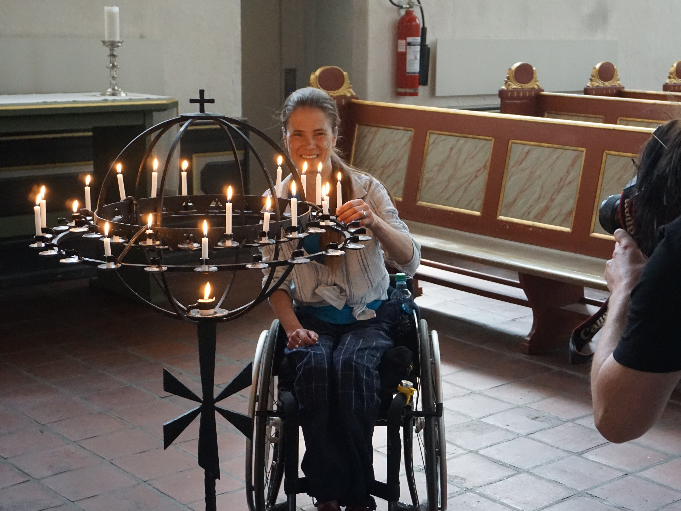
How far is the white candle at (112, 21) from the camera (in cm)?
620.0
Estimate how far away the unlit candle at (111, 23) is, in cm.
620.0
